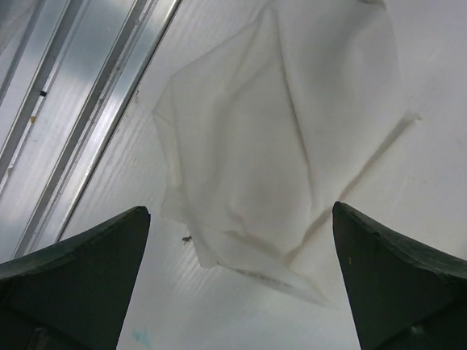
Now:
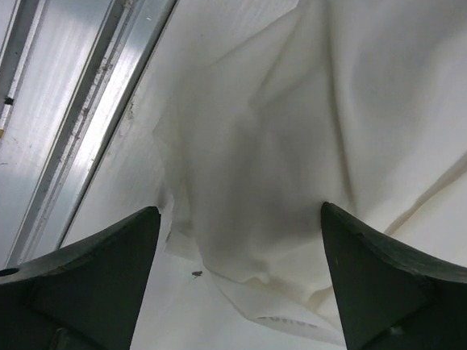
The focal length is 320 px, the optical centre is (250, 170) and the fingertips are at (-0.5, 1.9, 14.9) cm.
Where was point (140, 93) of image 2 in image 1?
[144, 84]
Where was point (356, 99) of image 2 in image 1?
[302, 82]
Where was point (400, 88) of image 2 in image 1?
[333, 74]
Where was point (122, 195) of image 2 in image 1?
[127, 165]
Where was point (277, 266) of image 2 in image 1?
[252, 223]
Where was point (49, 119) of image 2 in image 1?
[73, 105]
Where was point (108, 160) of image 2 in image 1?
[117, 136]
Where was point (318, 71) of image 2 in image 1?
[273, 62]
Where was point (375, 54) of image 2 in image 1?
[313, 48]
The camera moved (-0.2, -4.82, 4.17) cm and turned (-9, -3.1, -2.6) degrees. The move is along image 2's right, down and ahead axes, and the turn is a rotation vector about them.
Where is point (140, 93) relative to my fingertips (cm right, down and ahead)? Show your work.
Match in image 1: (144, 84)
Lens distortion: small
Corrected for the turn = (144, 84) rotated by (9, 3.1, 2.6) degrees = (163, 25)
Parallax in y = 25 - 93 = -68 px
Pixels from centre = 25 - 170 = -145 px
Depth = (focal length × move down - pixels from centre × move ahead) / parallax = (320 × (-4.82) - (-145) × 4.17) / (-68) = (-1542.4 - (-604.65)) / (-68) = -937.75 / (-68) = 13.8 cm
Right of the camera = (x - centre x) × depth / focal length = (140 - 250) × 13.8 / 320 = -4.7 cm
Down from the camera = (y - centre y) × depth / focal length = (93 - 170) × 13.8 / 320 = -3.3 cm
From the fingertips = (right, down, depth) - fingertips = (-4.7, -3.3, 13.8) - (-0.5, 1.9, 14.9) = (-4.2, -5.2, -1.1) cm
Between the fingers? no
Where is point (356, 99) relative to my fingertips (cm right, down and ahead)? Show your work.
Match in image 1: (302, 82)
Lens distortion: small
Corrected for the turn = (302, 82) rotated by (9, 3.1, 2.6) degrees = (329, 27)
Parallax in y = 27 - 99 = -72 px
Pixels from centre = 27 - 170 = -143 px
Depth = (focal length × move down - pixels from centre × move ahead) / parallax = (320 × (-4.82) - (-143) × 4.17) / (-72) = (-1542.4 - (-596.31)) / (-72) = -946.09 / (-72) = 13.1 cm
Right of the camera = (x - centre x) × depth / focal length = (356 - 250) × 13.1 / 320 = 4.3 cm
Down from the camera = (y - centre y) × depth / focal length = (99 - 170) × 13.1 / 320 = -2.9 cm
From the fingertips = (right, down, depth) - fingertips = (4.3, -2.9, 13.1) - (-0.5, 1.9, 14.9) = (4.8, -4.8, -1.8) cm
Between the fingers? no
